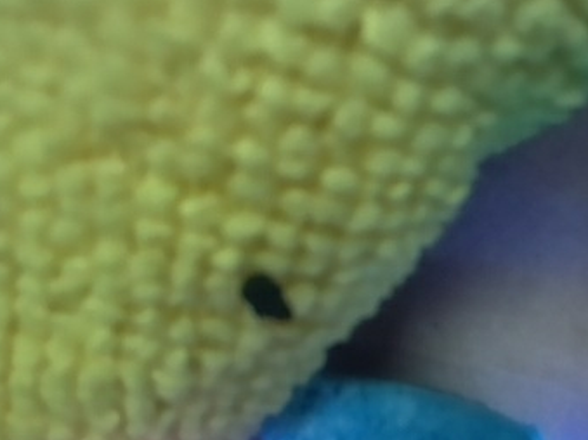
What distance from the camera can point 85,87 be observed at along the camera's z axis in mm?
29

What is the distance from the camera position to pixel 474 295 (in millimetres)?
63

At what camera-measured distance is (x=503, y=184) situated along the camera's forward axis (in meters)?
0.062

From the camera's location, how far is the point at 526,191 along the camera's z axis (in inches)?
2.43

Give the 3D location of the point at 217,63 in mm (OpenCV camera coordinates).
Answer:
(-4, -8, 29)

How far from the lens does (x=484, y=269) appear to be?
6.3cm

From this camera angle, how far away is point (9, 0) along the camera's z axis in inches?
1.13

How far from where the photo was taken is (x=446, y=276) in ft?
0.207

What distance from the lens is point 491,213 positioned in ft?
0.205

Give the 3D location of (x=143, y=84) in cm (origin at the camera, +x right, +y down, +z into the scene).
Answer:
(-0.7, -0.7, 2.9)

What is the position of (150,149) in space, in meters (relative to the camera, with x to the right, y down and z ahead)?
(-0.007, -0.004, 0.030)

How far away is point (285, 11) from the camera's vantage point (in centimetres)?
2.8

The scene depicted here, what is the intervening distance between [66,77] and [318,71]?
0.012 metres
